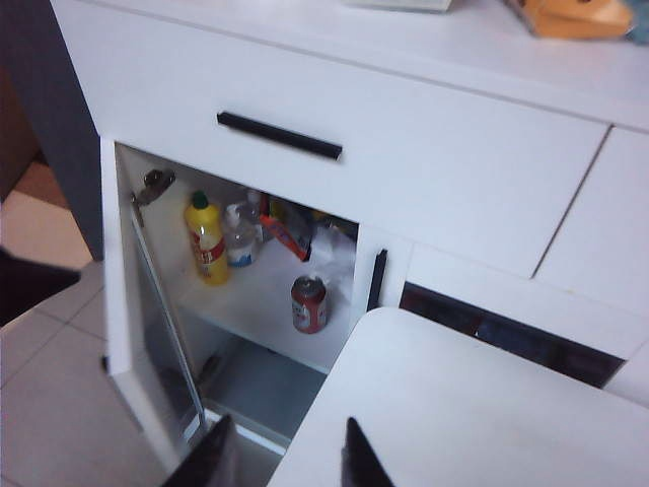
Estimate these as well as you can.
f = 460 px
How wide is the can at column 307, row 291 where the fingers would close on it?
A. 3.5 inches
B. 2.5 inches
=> B
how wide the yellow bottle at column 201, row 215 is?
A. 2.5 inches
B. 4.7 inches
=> A
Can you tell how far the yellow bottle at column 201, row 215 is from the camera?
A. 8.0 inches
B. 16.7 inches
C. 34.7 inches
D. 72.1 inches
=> C
